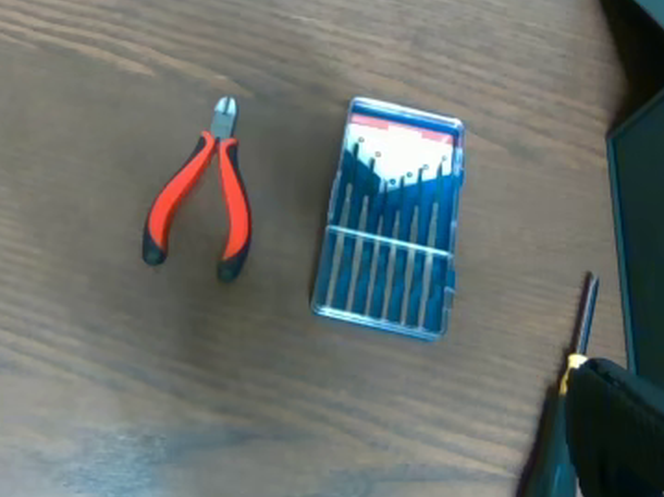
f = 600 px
How far left or right should I steer the arm to line up with the black-handled screwdriver at (548, 479)? Use a full sentence. To be in line with the black-handled screwdriver at (548, 479), the fingertips should slide 13.3 centimeters right.
How far ahead, along the approach direction, is the pliers at (219, 135) from the gripper fingers? Use a full sentence. Along the gripper's pointing direction, the pliers at (219, 135) lie ahead of the fingertips by 25.3 centimeters.
Give the depth of the black-handled screwdriver at (548, 479) relative to the camera. Use a full sentence. As far as I can tell, the black-handled screwdriver at (548, 479) is 28.7 centimeters from the camera.
Gripper aimed at the pliers at (219, 135), within 4 centimeters? (Y/N) N
Using the camera on my hand, how far up or down is the black-handled screwdriver at (548, 479) from where I point? Use a full sentence. Viewed through the wrist-mounted camera, the black-handled screwdriver at (548, 479) is displaced vertically from the gripper's boresight by 18.5 centimeters down.
